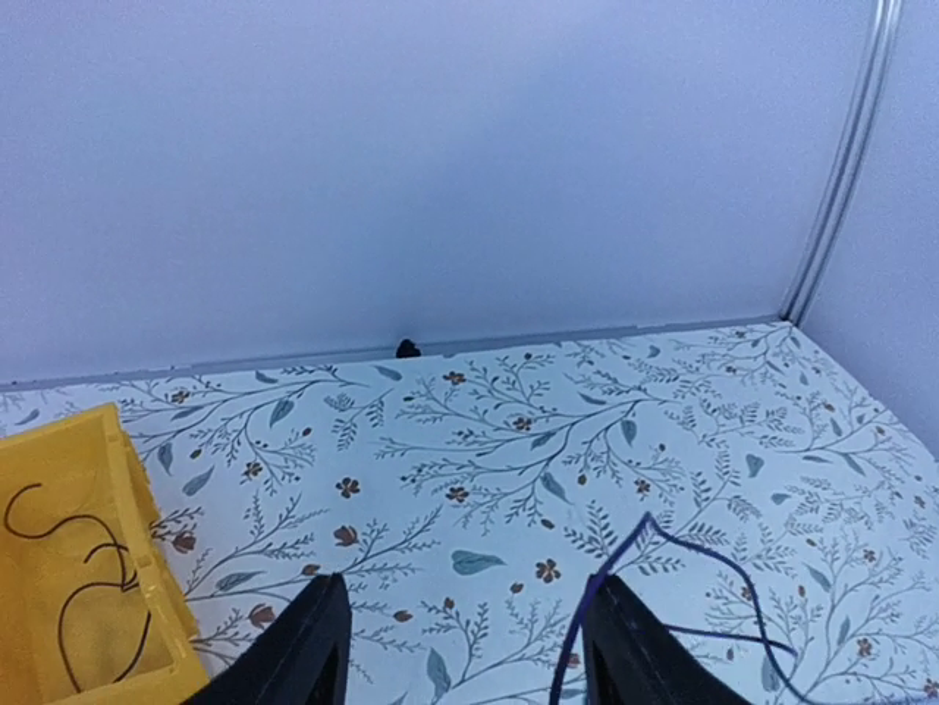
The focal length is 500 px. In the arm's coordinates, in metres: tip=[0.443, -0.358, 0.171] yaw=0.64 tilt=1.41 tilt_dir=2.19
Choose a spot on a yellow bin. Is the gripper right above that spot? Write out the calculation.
Yellow bin: at (96, 617)
Going straight down, the gripper lands: below the image
Gap right in the image: about -0.195 m
Gap up in the image: about 0.030 m
Image right, in the arm's axes = (cos(yaw), sin(yaw)) = (cos(0.64), sin(0.64)) = (0.802, 0.597)
Image up, in the arm's axes = (-sin(yaw), cos(yaw)) = (-0.597, 0.802)
Move = gap right * image right + gap up * image up = -0.195 * (0.802, 0.597) + 0.030 * (-0.597, 0.802) = (-0.174, -0.092) m
Target = tip + move = (0.443, -0.358) + (-0.174, -0.092) = (0.269, -0.450) m
Length of the move = sqrt((-0.174)^2 + (-0.092)^2) = 0.197 m
Lined up (within 0.02 m)? 0.197 >= 0.02, so no
